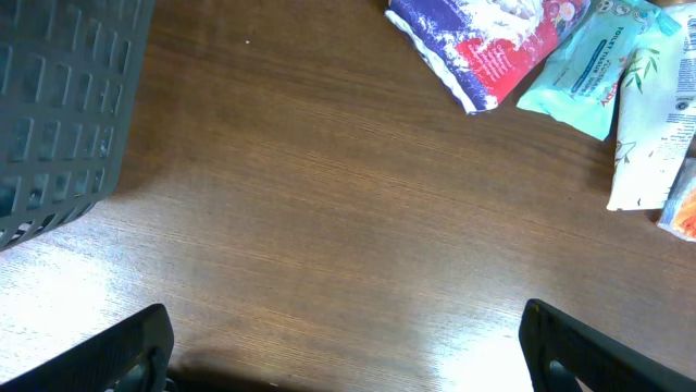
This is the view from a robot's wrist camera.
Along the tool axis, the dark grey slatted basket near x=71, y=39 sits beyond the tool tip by 0.179 meters.
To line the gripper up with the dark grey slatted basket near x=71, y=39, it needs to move 0.181 meters to the left.
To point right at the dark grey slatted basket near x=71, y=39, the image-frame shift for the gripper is up.
